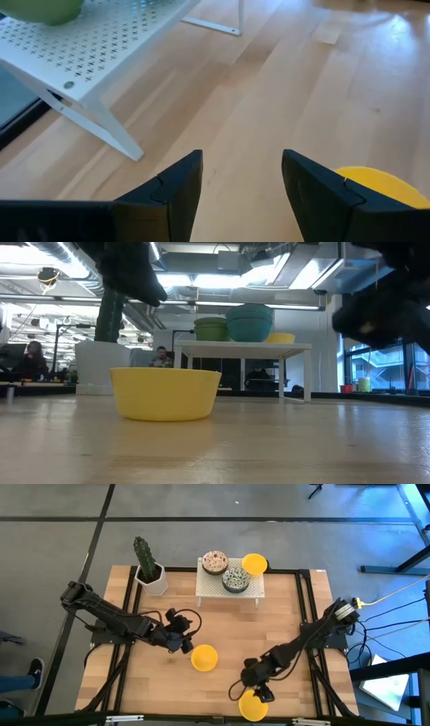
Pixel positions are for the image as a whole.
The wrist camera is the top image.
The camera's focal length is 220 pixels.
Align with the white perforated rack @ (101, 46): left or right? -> Left, that's it.
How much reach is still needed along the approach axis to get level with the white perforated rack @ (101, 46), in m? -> 0.142m.
